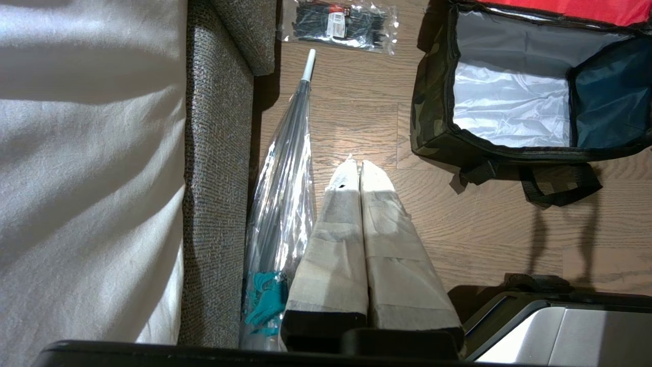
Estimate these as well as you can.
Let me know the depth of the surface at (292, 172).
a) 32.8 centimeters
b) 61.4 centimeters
b)
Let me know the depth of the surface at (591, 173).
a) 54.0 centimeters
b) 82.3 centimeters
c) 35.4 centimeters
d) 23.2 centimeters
a)
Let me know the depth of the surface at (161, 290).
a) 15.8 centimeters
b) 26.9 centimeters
b)
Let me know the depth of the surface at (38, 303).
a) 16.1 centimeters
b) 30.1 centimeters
a)
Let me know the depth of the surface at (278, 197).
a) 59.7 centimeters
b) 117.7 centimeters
a)
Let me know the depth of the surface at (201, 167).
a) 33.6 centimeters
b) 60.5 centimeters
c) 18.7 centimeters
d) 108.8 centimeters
a)
